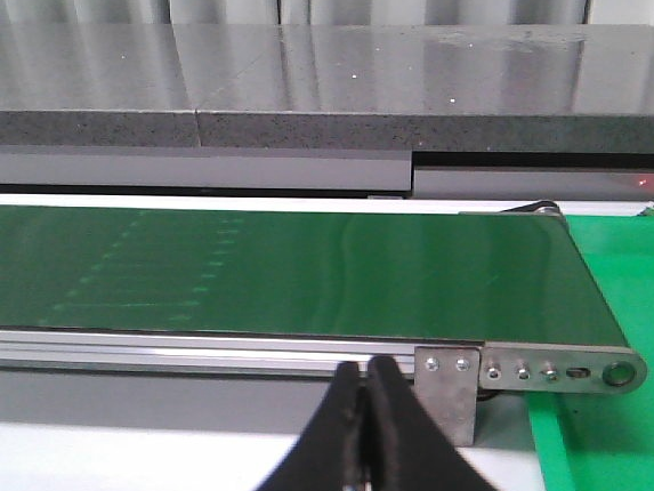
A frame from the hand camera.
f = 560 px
Query: Swinging the camera to the right, is the metal bracket at (445, 370) lost from view later or earlier than the middle of the current shot?
Result: later
Query: Which side of the metal bracket at (445, 370) do I put my fingers on to slide it farther from the gripper, left or right, in the camera view?
Result: left
Query: For someone behind the camera facing the same way, is the green tray at (635, 464) on their right-hand side?
Result: yes
